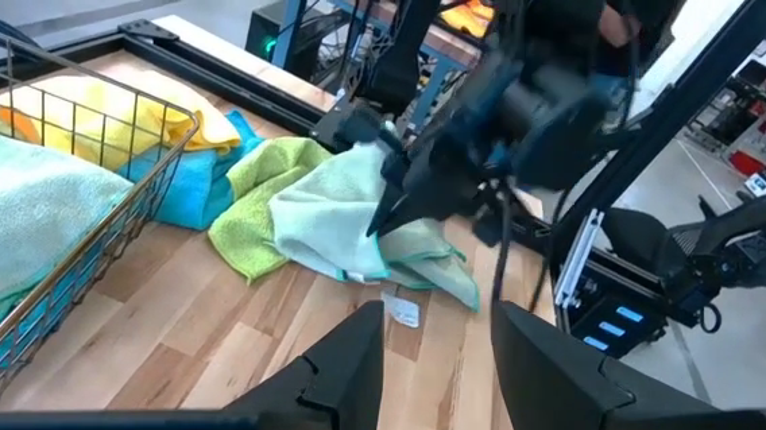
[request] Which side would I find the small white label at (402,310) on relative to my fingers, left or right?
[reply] left
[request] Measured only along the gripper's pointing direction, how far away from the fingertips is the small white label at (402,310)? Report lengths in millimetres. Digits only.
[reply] 347
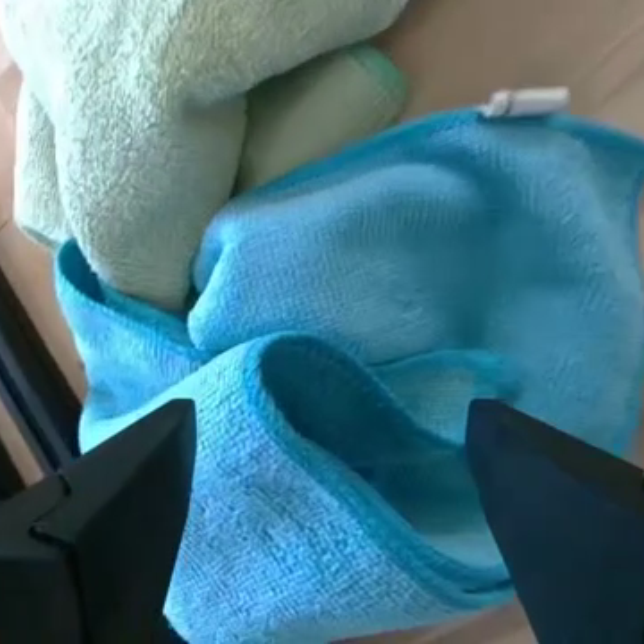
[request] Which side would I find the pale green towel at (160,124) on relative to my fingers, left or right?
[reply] left
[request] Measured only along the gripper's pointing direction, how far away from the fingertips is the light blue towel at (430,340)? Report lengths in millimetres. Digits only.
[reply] 63
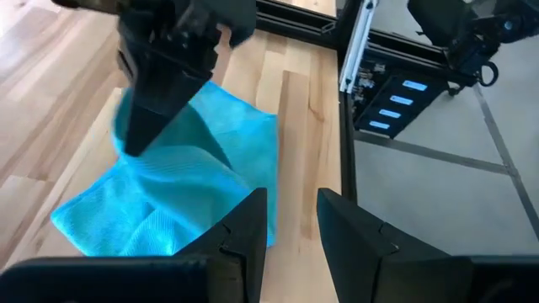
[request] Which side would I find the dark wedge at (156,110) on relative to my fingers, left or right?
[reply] left
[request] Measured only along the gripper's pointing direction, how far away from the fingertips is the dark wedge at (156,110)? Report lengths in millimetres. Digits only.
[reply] 109
